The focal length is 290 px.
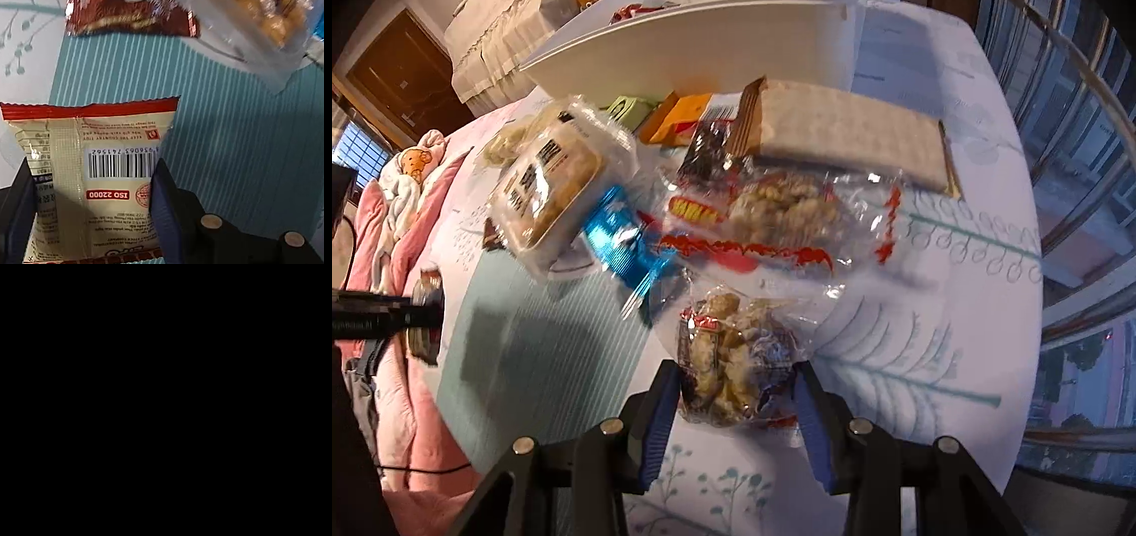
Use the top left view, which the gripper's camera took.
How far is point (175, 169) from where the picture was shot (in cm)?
18.2

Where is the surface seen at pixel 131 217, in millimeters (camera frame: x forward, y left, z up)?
(104, 10, -32)

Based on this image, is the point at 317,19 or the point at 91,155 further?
the point at 317,19

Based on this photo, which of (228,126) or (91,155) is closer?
(91,155)

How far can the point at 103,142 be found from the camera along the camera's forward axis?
10.1 centimetres

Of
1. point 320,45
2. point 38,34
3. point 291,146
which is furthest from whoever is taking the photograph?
point 291,146

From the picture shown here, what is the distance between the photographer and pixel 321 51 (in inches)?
7.21

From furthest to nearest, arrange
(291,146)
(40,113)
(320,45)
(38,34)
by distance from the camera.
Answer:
(291,146)
(320,45)
(38,34)
(40,113)

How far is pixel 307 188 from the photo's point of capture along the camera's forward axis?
20.9 centimetres

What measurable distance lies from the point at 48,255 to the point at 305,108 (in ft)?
0.629

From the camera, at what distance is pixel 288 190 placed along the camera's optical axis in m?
0.204

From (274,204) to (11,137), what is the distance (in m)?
0.189

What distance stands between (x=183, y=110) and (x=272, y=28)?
0.073 meters

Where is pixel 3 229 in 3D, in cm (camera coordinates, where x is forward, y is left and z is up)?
(6.8, 4.1, -2.8)

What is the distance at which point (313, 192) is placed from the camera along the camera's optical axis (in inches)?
8.29

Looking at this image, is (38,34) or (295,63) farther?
(295,63)

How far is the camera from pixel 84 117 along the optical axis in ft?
0.331

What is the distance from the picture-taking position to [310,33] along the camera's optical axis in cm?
17.0

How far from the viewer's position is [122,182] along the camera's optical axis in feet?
0.335

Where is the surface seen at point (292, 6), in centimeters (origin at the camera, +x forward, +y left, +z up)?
(14.4, -8.0, 6.7)

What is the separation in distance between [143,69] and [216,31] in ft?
0.181

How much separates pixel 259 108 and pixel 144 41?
0.291 ft
